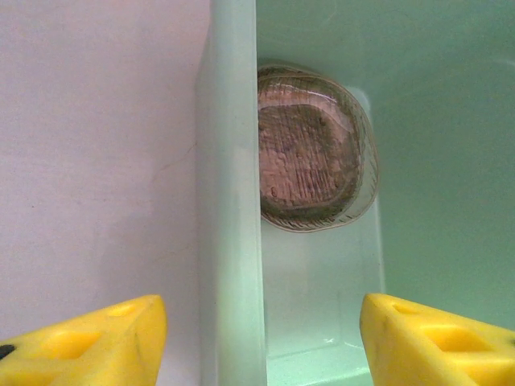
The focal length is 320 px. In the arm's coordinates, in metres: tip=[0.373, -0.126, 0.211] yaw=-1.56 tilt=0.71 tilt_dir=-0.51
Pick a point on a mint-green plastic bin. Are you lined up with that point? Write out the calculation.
Mint-green plastic bin: pixel (428, 66)
Spot straight below the gripper: (175, 267)
Error right in the picture ≈ 0.188 m
Error up in the picture ≈ 0.162 m
Picture right, in the arm's axes = (cos(yaw), sin(yaw)) = (cos(-1.56), sin(-1.56)) = (0.011, -1.000)
Picture up, in the arm's axes = (-sin(yaw), cos(yaw)) = (1.000, 0.011)
Move = error right * picture right + error up * picture up = 0.188 * (0.011, -1.000) + 0.162 * (1.000, 0.011) = (0.164, -0.186) m
Goal = tip + move = (0.373, -0.126) + (0.164, -0.186) = (0.537, -0.312) m
Length of the move = sqrt(0.164^2 + (-0.186)^2) = 0.248 m
Lined up (within 0.02 m)? 0.248 >= 0.02, so no
